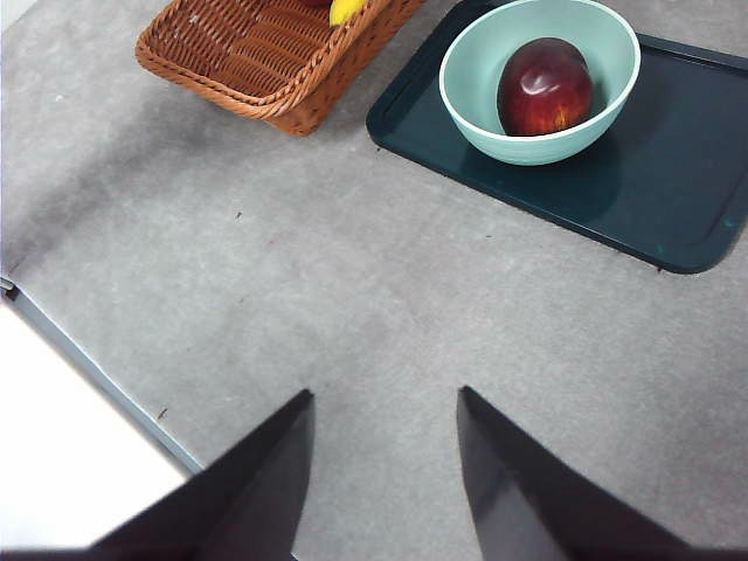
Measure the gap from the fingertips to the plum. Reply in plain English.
It's 26.1 cm.
